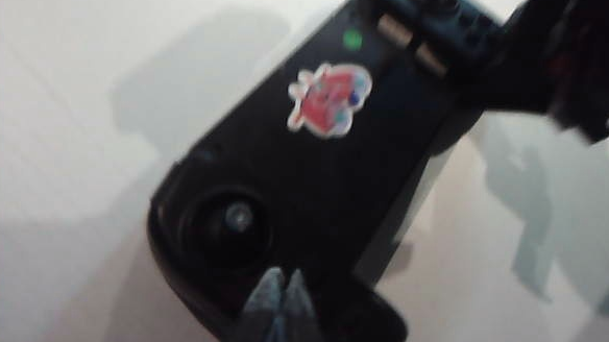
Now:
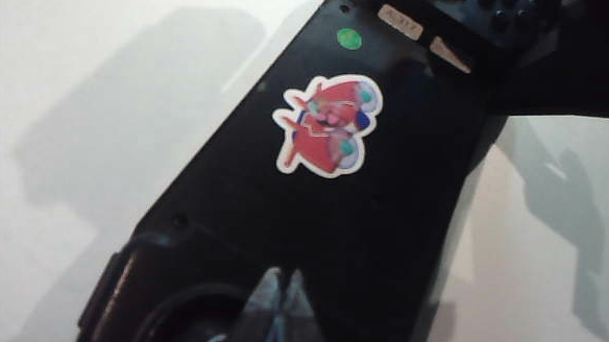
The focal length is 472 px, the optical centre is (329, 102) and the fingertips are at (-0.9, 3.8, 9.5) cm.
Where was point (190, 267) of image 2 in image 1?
[223, 176]
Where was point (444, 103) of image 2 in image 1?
[419, 95]
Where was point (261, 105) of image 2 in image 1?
[280, 79]
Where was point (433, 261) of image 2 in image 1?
[391, 201]
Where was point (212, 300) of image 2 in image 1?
[235, 197]
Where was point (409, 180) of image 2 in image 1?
[382, 146]
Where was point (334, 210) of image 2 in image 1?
[324, 159]
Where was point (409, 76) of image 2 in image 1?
[395, 71]
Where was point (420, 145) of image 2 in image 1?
[395, 122]
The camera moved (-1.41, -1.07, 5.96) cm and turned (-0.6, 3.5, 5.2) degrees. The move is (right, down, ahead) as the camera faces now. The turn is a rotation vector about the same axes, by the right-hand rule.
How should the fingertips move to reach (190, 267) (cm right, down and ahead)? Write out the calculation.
In image 1: (223, 176)
Lens distortion: small
Corrected for the turn = (223, 176) rotated by (0.6, -3.5, -5.2) degrees = (200, 183)
Shift in y = 183 − 267 = -84 px
Pixels from centre = 183 − 102 = 81 px
Depth = (focal length × move down − pixels from centre × move ahead) ÷ shift = (472 × (-1.07) − 81 × 5.96) ÷ (-84) = (-505.04 − 482.76) ÷ (-84) = -987.8 ÷ (-84) = 11.8 cm
Right of the camera = (x − centre x) × depth ÷ focal length = (190 − 329) × 11.8 ÷ 472 = -3.5 cm
Down from the camera = (y − centre y) × depth ÷ focal length = (267 − 102) × 11.8 ÷ 472 = 4.1 cm
From the fingertips = (right, down, depth) − fingertips = (-3.5, 4.1, 11.8) − (-0.9, 3.8, 9.5) = (-2.6, 0.3, 2.3) cm
Between the fingers? no
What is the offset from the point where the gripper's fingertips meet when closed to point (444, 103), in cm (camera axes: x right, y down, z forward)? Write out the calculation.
In image 1: (419, 95)
Lens distortion: small
Corrected for the turn = (419, 95) rotated by (0.6, -3.5, -5.2) degrees = (388, 83)
Shift in x = 388 − 444 = -56 px
Pixels from centre = 388 − 329 = 59 px
Depth = (focal length × move right − pixels from centre × move ahead) ÷ shift = (472 × (-1.41) − 59 × 5.96) ÷ (-56) = (-665.52 − 351.64) ÷ (-56) = -1017.16 ÷ (-56) = 18.2 cm
Right of the camera = (x − centre x) × depth ÷ focal length = (444 − 329) × 18.2 ÷ 472 = 4.4 cm
Down from the camera = (y − centre y) × depth ÷ focal length = (103 − 102) × 18.2 ÷ 472 = 0.0 cm
From the fingertips = (right, down, depth) − fingertips = (4.4, 0.0, 18.2) − (-0.9, 3.8, 9.5) = (5.3, -3.8, 8.7) cm
Between the fingers? no
